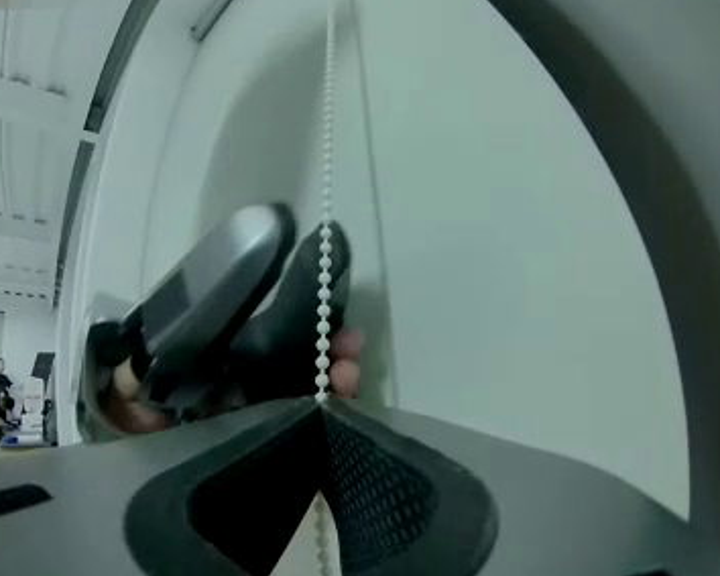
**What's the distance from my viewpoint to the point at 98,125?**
Estimated at 1.299 meters.

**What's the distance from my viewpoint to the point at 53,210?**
Estimated at 1.793 meters.

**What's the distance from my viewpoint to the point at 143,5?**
Estimated at 0.788 meters.

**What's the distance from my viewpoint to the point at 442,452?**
Estimated at 0.077 meters.

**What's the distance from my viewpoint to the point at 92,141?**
Estimated at 1.343 meters.

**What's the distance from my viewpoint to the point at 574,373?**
Estimated at 0.157 meters.

